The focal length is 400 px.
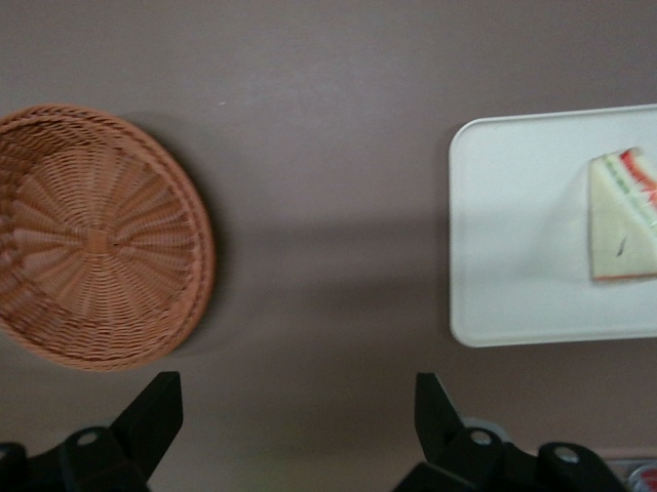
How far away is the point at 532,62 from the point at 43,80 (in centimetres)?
52.4

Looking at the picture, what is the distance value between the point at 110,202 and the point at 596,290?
1.883 feet

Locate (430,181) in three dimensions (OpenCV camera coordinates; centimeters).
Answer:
(11.1, -7.8, 44.5)

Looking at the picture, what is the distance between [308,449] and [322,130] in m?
0.416

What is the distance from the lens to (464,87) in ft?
1.376

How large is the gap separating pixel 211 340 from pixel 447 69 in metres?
0.418

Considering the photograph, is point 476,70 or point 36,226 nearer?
point 476,70

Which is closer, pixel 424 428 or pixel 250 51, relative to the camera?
pixel 424 428

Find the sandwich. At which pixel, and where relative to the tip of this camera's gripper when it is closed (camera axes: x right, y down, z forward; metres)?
(622, 216), offset (0.339, -0.091, 0.280)

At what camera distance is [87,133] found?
0.419 meters

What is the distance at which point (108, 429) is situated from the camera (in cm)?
10.9

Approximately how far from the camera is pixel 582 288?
1.534 feet

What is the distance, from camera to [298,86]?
1.396 feet

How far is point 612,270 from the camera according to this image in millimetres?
459

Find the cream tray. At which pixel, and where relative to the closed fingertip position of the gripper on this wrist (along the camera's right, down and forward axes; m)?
(513, 247), offset (0.223, -0.057, 0.295)

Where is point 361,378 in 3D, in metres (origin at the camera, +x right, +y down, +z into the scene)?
(0.039, 0.164, 0.510)

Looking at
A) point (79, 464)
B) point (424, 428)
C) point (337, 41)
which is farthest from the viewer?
point (337, 41)

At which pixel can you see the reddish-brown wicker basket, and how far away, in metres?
(92, 236), 0.461 metres

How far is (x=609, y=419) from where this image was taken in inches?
20.08

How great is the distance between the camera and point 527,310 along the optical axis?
47.7 centimetres
